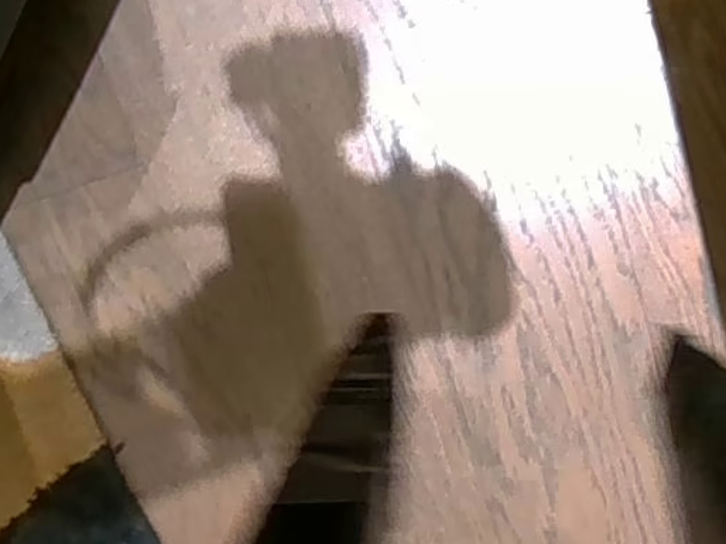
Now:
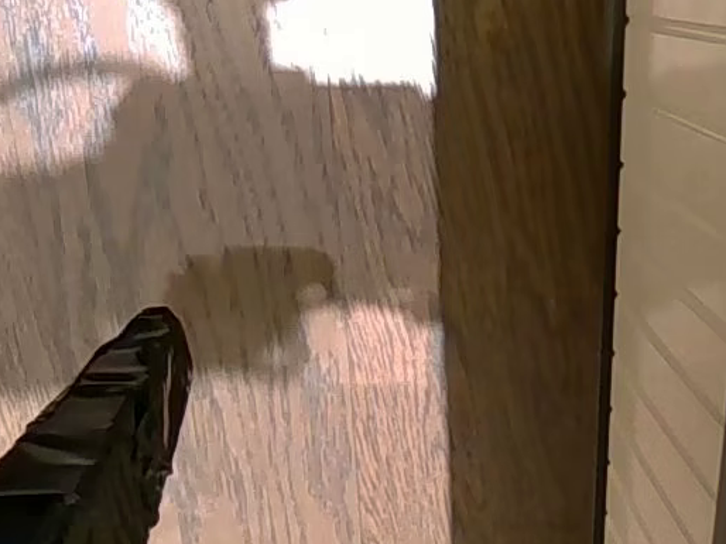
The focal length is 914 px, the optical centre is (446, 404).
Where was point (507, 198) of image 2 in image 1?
out of view
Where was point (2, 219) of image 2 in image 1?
[392, 276]
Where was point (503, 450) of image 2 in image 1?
out of view
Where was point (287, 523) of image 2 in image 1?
[622, 462]
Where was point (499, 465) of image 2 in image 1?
out of view
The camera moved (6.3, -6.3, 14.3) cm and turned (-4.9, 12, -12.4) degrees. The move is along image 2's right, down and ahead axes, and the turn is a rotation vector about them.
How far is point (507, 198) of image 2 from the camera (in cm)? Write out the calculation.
In image 1: out of view, so can't triangulate
Depth by eye ≈ 40.3 cm
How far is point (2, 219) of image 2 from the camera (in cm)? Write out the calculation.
In image 1: (392, 276)
Lens distortion: small
Without the rotation = (392, 276) rotated by (4.9, -12, 12.4) degrees = (233, 160)
Disparity in x = 233 - 2 = 231 px
Pixels from centre = 233 - 446 = -213 px
Depth = (focal length × move right - pixels from centre × move ahead) / disparity = (914 × 6.3 - (-213) × 14.3) / 231 = (5758.2 - (-3045.9)) / 231 = 8804.1 / 231 = 38.1 cm
